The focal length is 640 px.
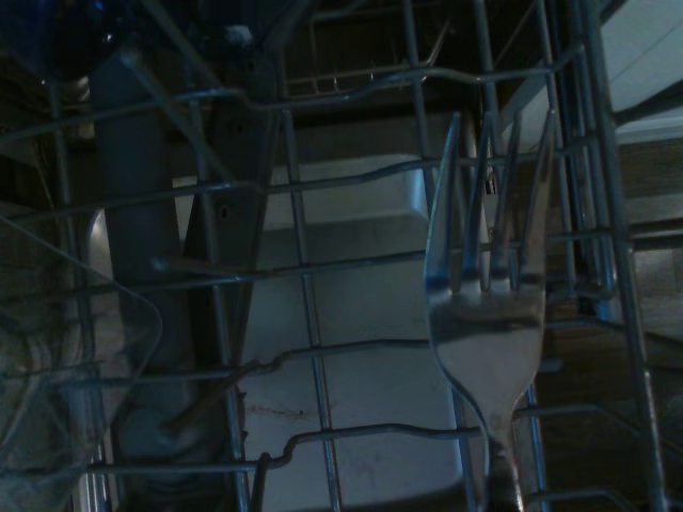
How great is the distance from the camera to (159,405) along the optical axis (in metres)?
0.22

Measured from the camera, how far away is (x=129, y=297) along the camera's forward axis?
0.22m

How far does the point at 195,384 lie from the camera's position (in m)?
0.22

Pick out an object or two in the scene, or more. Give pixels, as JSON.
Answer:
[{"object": "fork", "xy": [489, 339]}]

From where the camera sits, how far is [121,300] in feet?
0.71

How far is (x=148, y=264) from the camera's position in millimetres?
218

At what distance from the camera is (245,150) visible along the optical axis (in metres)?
0.24

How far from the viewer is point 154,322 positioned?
0.22m
